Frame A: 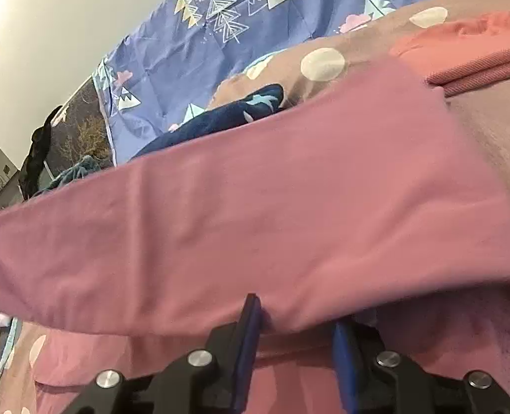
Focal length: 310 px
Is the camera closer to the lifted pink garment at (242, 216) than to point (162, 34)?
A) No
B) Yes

B

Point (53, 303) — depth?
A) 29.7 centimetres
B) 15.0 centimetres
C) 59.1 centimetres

B

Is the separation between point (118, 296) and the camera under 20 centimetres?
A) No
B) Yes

B

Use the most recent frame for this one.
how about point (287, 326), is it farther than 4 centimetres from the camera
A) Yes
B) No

A

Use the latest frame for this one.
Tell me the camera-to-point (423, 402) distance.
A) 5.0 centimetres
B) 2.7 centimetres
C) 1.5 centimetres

A

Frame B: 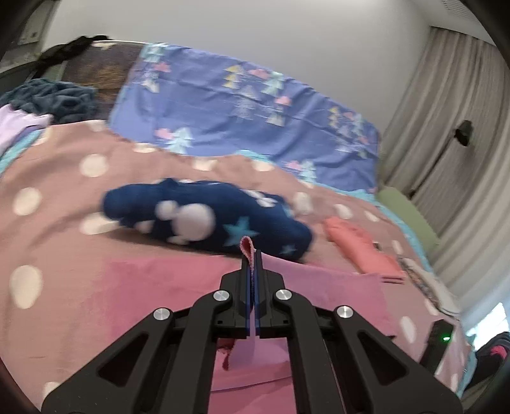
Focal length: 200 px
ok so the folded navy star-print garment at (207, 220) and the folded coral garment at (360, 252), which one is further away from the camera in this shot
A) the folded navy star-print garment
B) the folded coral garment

B

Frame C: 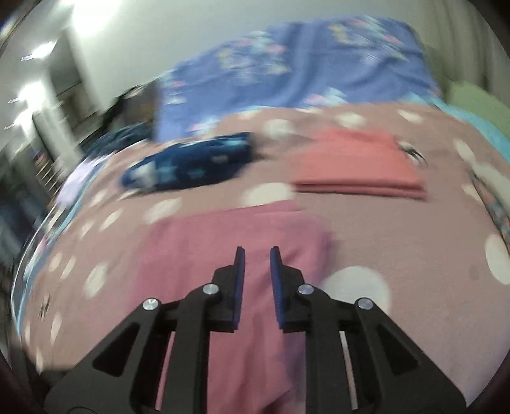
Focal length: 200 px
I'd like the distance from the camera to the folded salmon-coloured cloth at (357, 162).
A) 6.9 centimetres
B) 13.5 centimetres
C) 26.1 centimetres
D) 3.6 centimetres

C

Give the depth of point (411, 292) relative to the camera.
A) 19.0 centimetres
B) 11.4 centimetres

B

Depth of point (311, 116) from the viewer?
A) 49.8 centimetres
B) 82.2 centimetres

A

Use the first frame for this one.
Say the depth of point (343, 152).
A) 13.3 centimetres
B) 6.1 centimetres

A

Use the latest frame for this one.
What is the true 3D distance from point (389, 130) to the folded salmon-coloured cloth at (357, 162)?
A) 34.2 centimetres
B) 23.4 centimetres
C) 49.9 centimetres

B

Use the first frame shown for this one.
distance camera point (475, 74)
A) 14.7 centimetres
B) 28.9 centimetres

A

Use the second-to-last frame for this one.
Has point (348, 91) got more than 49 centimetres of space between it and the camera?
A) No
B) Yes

B

